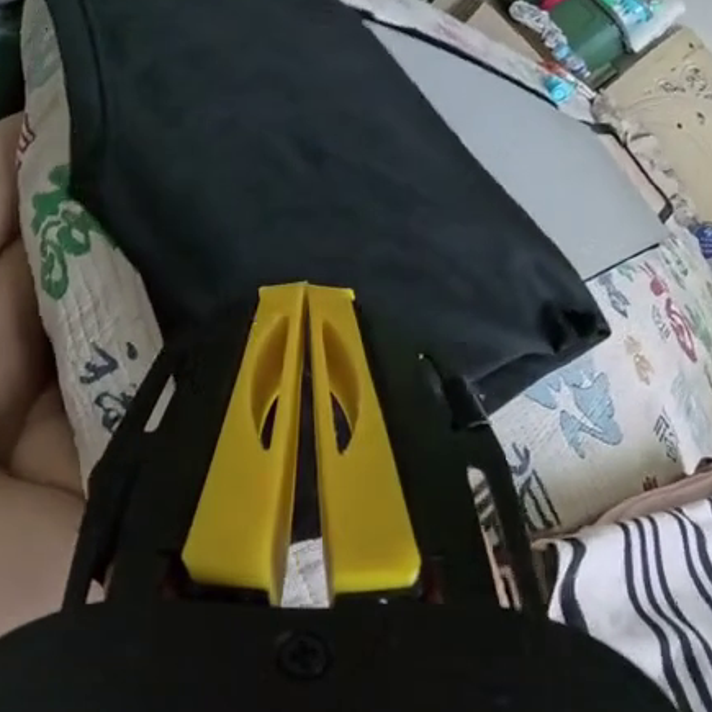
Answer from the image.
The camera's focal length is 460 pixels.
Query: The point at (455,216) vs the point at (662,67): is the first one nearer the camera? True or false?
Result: True.
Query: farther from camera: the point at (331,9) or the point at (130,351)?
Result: The point at (331,9).
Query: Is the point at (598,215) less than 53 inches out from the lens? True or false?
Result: True.
